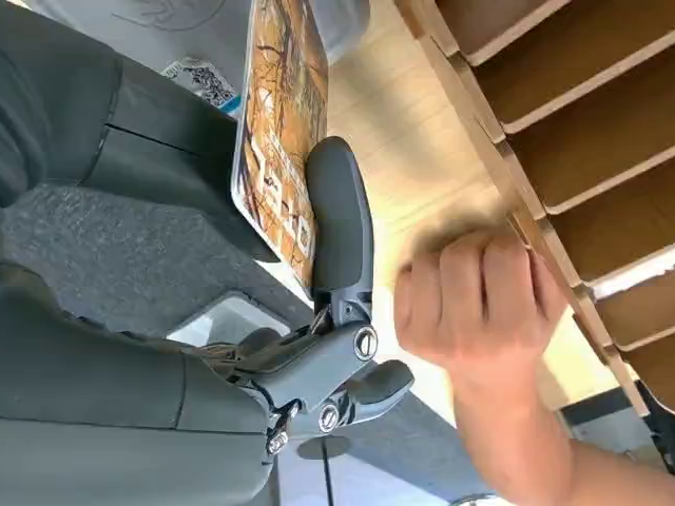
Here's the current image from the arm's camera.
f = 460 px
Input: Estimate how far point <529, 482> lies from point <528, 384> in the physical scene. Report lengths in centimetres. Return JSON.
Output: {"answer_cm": 14.5}
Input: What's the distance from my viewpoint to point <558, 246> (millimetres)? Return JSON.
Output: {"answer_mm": 133}
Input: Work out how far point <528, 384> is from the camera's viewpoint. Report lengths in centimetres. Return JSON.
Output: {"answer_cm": 30.9}
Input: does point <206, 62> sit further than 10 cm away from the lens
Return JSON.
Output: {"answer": true}
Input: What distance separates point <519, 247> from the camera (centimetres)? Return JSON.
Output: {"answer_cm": 25.0}
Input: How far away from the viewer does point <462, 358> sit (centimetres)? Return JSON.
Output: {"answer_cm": 26.3}
